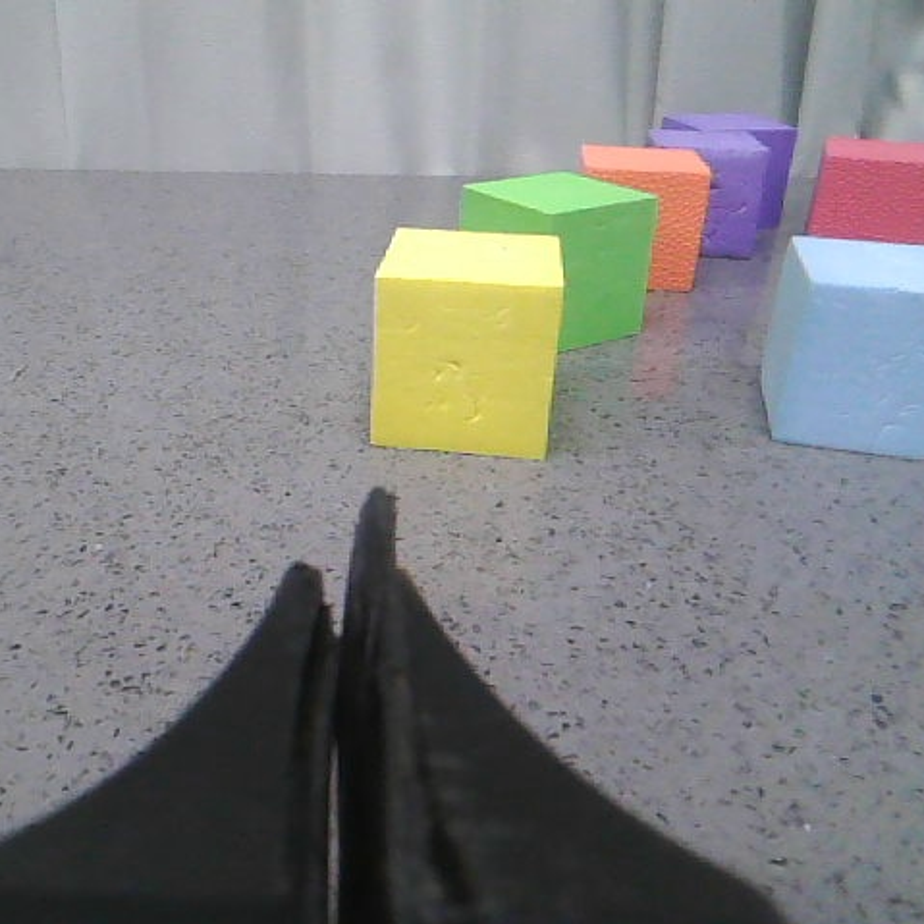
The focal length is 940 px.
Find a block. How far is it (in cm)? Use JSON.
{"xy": [867, 361], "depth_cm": 31.4}
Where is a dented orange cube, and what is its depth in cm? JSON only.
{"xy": [674, 174], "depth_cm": 45.8}
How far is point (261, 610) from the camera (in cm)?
24.6
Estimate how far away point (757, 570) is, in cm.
26.5
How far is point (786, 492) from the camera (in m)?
0.303
